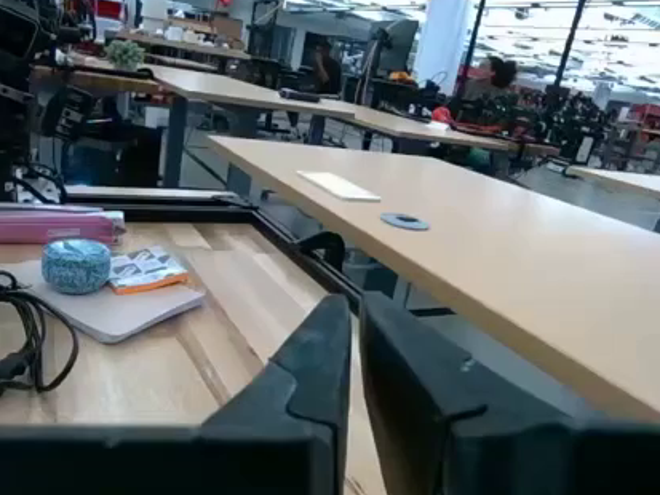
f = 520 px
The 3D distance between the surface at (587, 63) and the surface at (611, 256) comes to 4.656 m.
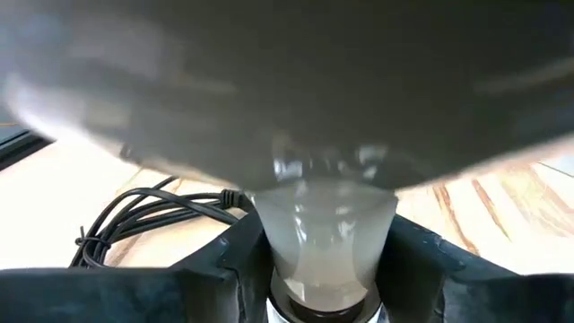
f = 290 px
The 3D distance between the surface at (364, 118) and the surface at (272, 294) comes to 0.061 m.
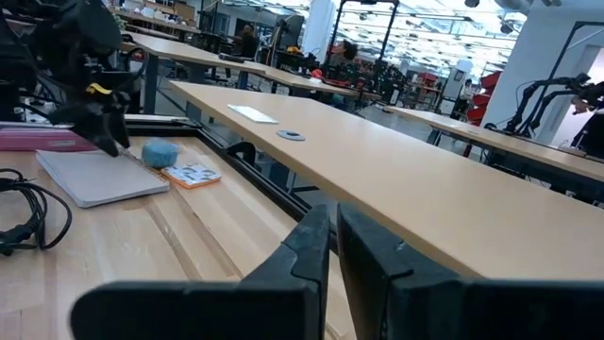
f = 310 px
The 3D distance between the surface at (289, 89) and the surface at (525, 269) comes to 2.411 m.
